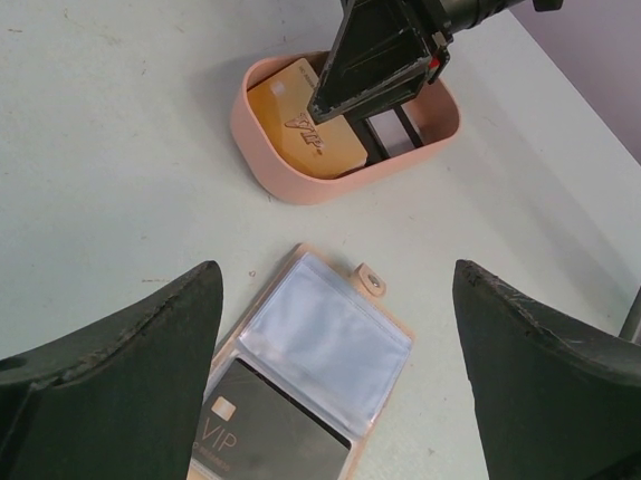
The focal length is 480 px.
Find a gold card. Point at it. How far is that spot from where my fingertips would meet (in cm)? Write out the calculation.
Where the fingertips would meet: pixel (337, 271), depth ≈ 14.9 cm
Gold card: pixel (296, 135), depth ≈ 33.1 cm
Ahead = object depth - fingertip depth = 33.1 - 14.9 = 18.2 cm
Right of the fingertips ≈ -3.0 cm
Down from the fingertips ≈ -7.2 cm
Total distance = √(ahead² + right² + down²) = √(18.2² + (-3.0)² + (-7.2)²) = 19.8 cm
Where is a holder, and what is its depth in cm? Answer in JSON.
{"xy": [324, 335], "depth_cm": 29.6}
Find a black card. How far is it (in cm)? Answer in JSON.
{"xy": [274, 441], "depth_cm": 25.6}
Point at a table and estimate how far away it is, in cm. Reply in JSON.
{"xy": [34, 112], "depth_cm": 28.1}
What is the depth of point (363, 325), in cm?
31.0
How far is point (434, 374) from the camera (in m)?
0.33
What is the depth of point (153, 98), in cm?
32.3
